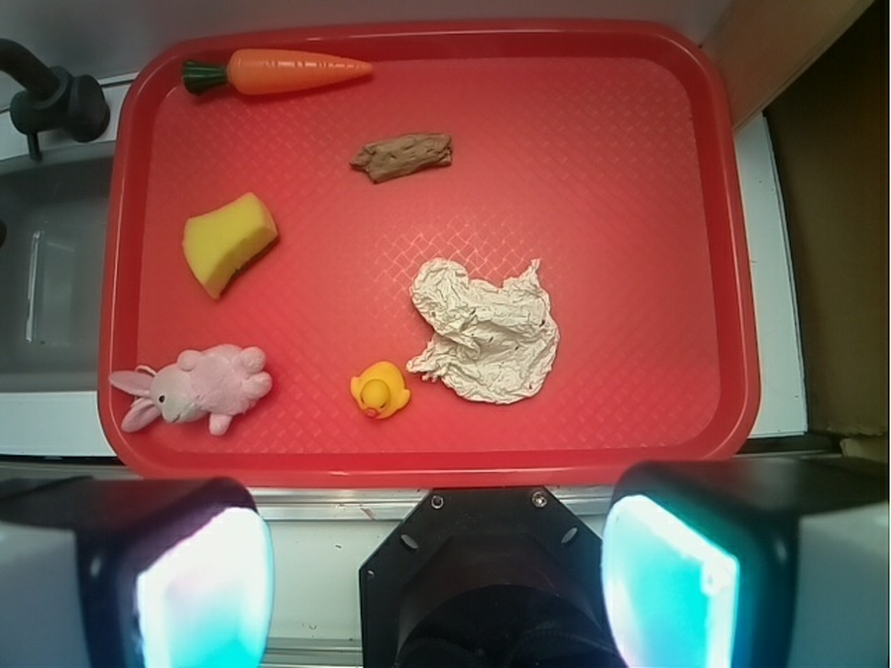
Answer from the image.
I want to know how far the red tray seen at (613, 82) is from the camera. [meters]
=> 0.301 m, roughly.
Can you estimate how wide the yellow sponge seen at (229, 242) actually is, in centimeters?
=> 3.9 cm or so.
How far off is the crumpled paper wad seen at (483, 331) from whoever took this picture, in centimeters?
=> 26.5 cm from the camera.
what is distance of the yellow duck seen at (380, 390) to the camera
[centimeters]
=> Maybe 27.0 cm.
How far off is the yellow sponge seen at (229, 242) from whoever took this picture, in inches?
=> Roughly 10.6 in.
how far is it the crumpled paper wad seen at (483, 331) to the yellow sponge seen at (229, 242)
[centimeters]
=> About 16.0 cm, straight-line.
